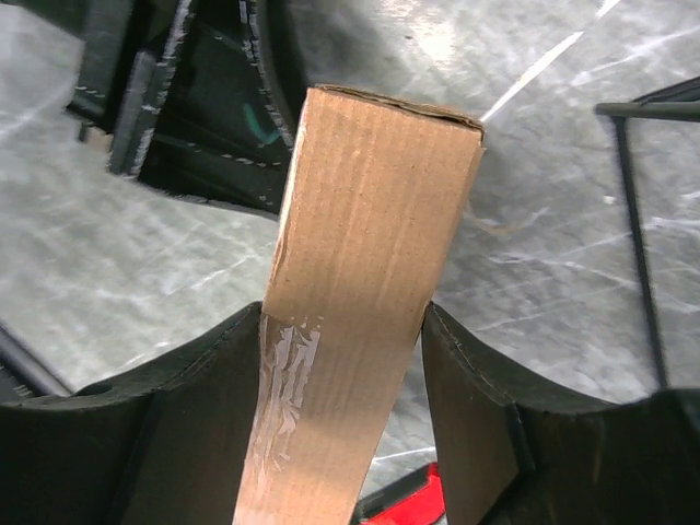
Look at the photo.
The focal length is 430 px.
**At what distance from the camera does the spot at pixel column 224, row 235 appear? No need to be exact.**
Maybe 0.25 m.

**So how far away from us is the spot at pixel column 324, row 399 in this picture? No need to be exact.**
It's roughly 0.14 m from the lens.

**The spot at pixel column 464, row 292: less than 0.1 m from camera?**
No

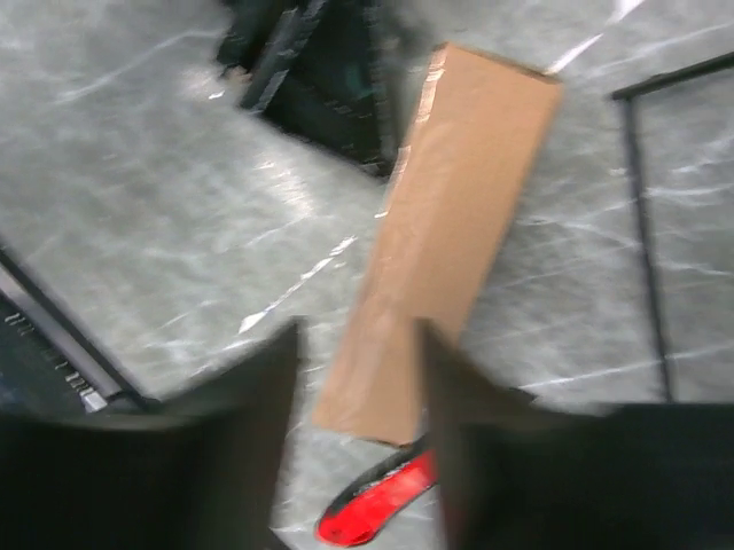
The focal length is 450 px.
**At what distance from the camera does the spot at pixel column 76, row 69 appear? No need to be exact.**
Maybe 0.29 m.

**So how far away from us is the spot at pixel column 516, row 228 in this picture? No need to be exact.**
It's roughly 0.28 m from the lens.

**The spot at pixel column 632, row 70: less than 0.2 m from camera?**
No

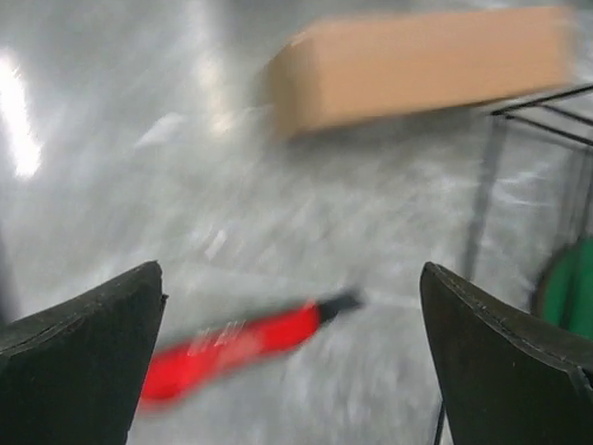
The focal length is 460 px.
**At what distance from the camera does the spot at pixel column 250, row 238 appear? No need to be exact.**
Maybe 0.34 m.

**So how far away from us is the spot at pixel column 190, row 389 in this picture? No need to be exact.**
It's roughly 0.33 m from the lens.

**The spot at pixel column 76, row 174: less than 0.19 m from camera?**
No

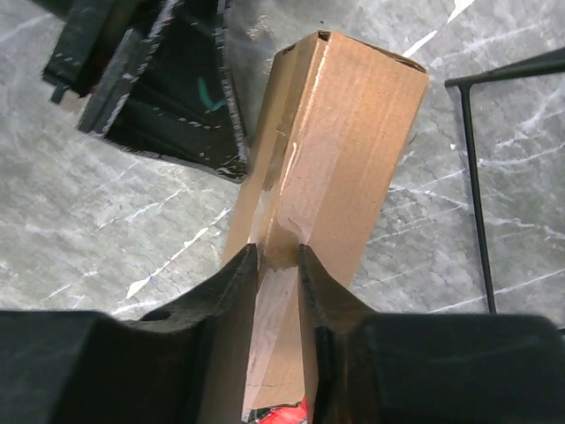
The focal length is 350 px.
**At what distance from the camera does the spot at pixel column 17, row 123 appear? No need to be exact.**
Maybe 0.23 m.

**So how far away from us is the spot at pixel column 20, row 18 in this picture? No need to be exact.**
It's roughly 0.21 m from the lens.

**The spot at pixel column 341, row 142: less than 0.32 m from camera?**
Yes

